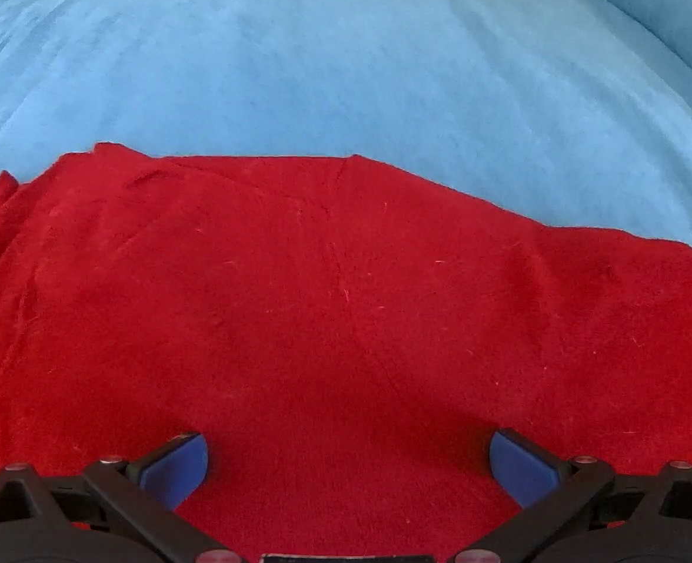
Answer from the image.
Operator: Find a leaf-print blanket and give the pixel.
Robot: I don't see a leaf-print blanket.
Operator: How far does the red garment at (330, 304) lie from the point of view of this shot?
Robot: approximately 15.2 centimetres
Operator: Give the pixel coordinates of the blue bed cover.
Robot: (354, 56)
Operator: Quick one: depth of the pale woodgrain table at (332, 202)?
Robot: I can't spot any pale woodgrain table.
